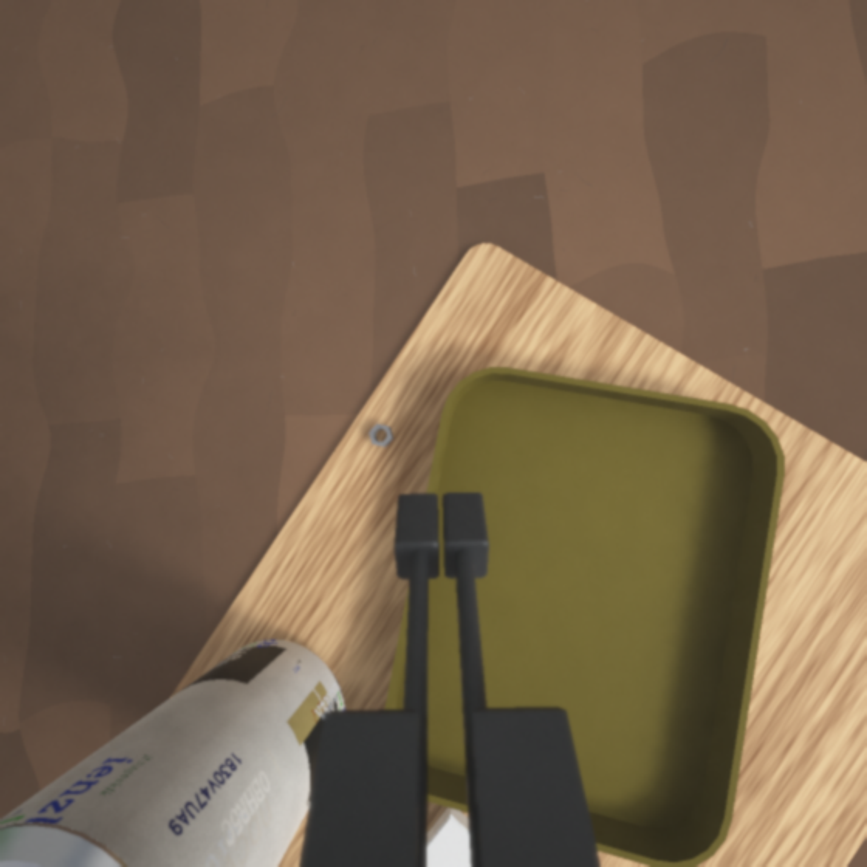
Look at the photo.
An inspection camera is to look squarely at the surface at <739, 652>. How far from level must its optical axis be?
0°
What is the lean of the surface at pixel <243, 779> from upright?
0°
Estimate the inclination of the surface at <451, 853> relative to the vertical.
90°
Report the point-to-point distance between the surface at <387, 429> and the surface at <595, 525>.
4 inches
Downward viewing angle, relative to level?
82°
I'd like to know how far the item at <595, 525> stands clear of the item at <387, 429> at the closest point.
1 inch
